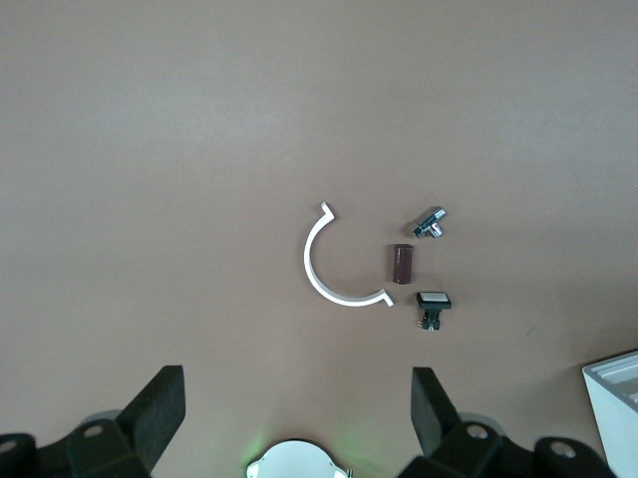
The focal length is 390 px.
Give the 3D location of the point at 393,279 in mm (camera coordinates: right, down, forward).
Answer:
(115, 58, 627)

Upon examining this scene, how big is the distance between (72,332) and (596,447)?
3.163 ft

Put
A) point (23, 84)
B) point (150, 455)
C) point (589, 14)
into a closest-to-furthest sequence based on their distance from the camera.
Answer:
point (150, 455) → point (589, 14) → point (23, 84)

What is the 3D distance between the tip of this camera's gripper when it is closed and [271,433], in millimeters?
623

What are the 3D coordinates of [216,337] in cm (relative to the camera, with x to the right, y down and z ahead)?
(-18.5, 16.5, 67.6)

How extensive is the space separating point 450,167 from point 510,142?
0.099 m

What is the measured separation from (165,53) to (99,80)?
0.116 metres

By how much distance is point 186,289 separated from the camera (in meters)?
0.661

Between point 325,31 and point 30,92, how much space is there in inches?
18.67

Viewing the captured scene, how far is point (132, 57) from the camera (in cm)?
59.0

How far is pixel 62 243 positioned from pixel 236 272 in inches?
11.95

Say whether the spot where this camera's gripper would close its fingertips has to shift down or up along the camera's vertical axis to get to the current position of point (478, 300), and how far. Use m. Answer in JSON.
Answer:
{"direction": "down", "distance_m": 0.033}

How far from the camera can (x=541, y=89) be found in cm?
57.7

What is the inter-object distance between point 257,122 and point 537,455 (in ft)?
1.908

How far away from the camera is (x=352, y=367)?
67.7 centimetres

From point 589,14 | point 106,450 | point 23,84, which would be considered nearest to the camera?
point 106,450

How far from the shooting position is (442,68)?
57.7 cm

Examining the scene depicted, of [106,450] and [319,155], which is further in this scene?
[319,155]

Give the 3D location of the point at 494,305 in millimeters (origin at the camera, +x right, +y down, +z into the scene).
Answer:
(290, 104, 646)

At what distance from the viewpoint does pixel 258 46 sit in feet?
1.905

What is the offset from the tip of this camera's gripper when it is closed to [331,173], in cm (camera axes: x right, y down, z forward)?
(2.5, -17.3, 44.9)

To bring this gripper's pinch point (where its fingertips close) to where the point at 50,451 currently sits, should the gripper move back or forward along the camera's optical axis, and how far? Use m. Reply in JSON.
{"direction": "back", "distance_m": 0.058}

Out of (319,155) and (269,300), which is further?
(269,300)

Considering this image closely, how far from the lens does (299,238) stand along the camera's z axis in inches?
25.02

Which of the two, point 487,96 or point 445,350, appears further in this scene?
point 445,350

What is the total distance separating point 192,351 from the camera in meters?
0.683

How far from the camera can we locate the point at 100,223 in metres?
0.644
